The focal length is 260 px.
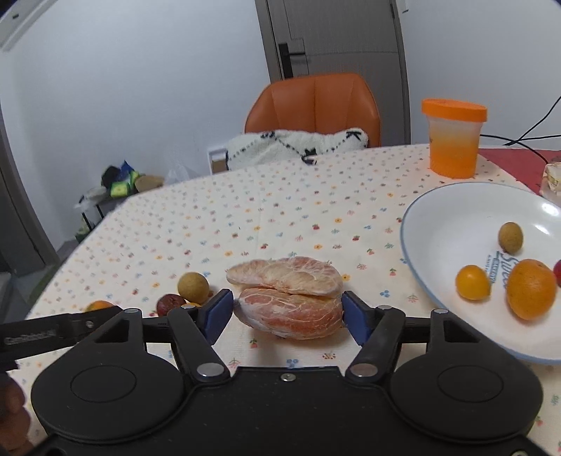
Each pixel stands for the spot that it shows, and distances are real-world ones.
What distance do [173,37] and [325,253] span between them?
1.72 m

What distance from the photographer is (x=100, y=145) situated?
1.50 metres

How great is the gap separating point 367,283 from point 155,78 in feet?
5.81

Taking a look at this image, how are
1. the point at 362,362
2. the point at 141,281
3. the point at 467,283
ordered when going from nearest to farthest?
the point at 362,362
the point at 467,283
the point at 141,281

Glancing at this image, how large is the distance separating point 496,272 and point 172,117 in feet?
5.80

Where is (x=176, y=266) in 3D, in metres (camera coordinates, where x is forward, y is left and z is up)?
(0.248, 0.114, -0.035)

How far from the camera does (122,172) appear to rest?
1517mm

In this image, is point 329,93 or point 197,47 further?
point 197,47

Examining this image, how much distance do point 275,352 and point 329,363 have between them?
35 mm

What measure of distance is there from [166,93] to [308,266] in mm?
1710

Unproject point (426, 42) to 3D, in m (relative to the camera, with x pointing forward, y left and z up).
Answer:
(0.977, -0.733, 1.009)

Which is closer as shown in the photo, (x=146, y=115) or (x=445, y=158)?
(x=445, y=158)

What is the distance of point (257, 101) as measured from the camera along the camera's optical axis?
2.793ft

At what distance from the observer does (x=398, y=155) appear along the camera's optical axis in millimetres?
412

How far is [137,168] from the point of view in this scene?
5.322 feet

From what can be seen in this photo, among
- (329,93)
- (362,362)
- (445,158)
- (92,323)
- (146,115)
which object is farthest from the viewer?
(146,115)

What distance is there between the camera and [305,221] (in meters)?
0.28

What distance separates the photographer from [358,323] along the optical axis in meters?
0.10

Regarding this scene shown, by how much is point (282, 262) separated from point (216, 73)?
5.213ft

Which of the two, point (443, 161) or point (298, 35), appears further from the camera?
point (298, 35)

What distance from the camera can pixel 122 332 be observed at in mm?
74

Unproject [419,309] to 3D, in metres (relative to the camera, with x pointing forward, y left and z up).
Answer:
(0.158, -0.089, -0.053)

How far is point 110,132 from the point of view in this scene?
1.46 m
